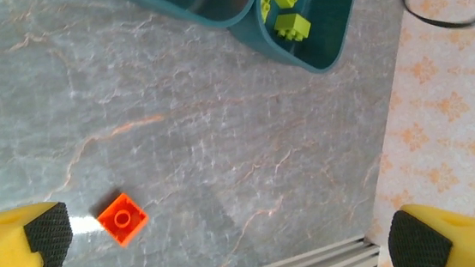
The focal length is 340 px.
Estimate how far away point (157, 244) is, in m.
0.343
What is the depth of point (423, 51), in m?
0.688
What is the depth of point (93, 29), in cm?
28.0
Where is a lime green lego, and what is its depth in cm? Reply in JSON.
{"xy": [291, 25], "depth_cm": 40.7}
